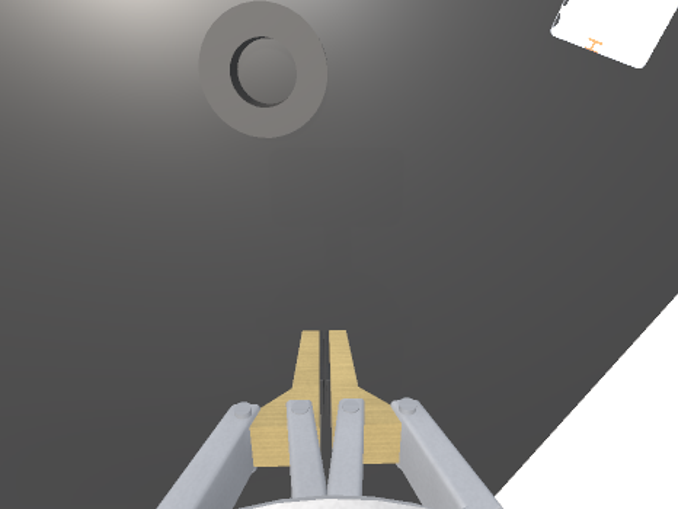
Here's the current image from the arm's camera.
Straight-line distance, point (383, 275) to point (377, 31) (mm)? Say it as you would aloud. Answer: one hundred thirty-eight millimetres
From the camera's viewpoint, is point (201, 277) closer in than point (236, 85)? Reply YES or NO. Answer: NO
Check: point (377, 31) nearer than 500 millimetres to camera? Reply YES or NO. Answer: YES
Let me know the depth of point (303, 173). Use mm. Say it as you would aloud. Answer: two hundred forty-three millimetres
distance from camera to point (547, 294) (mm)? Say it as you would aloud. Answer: two hundred seventy-nine millimetres
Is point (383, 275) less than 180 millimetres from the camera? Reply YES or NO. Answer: NO
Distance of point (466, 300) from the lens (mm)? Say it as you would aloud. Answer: two hundred eighty millimetres
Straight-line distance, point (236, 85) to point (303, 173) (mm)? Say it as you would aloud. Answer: fifty-nine millimetres
